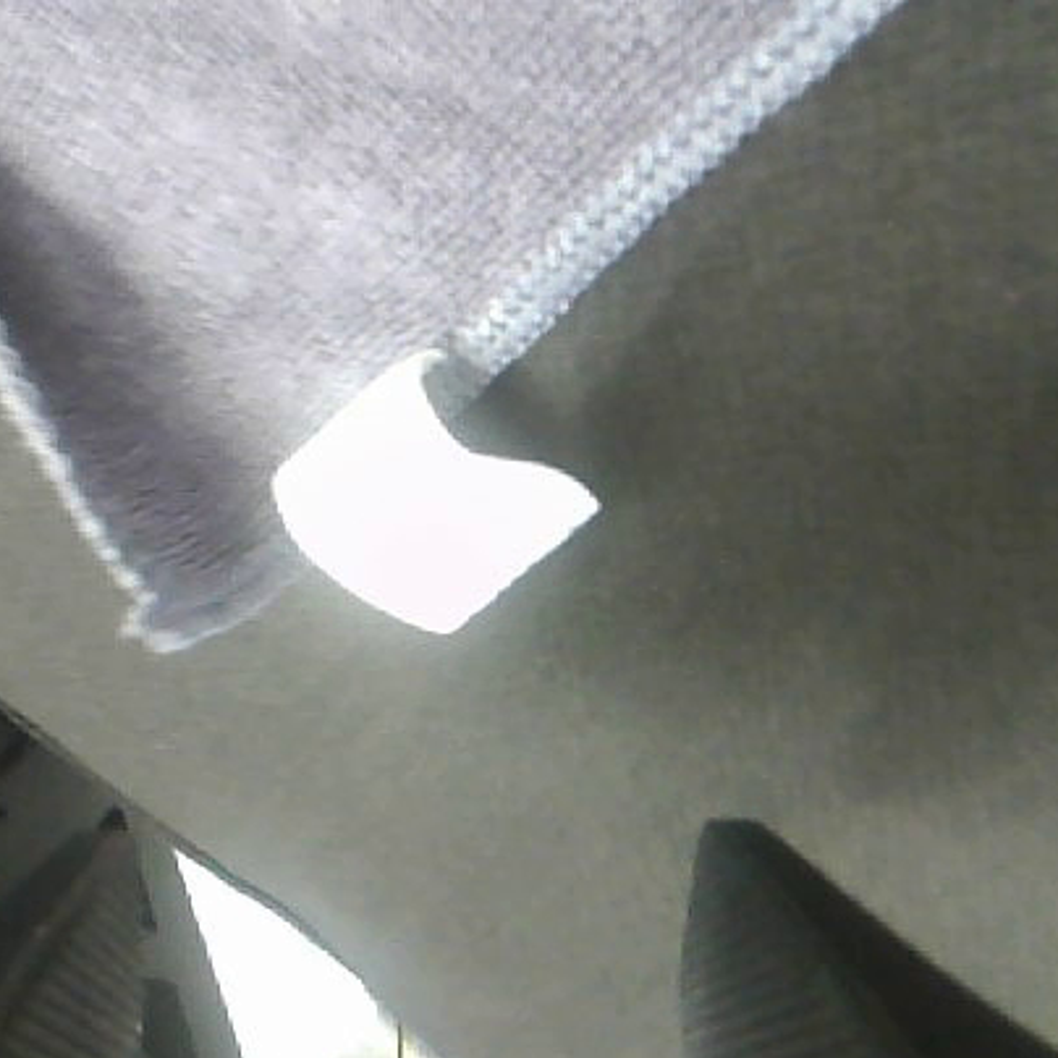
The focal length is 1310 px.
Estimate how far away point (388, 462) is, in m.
0.138
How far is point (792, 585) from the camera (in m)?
0.136
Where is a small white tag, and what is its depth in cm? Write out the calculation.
Pixel: (415, 522)
Edge pixels: (343, 411), (506, 585)
Apparent size = √((506 − 343)² + (585 − 411)²) = 238 px
Physical size ≈ 2.6 cm
Distance = focal length × physical size ÷ apparent size = 1310 × 2.6 ÷ 238 = 14.3 cm
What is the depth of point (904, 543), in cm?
12.8
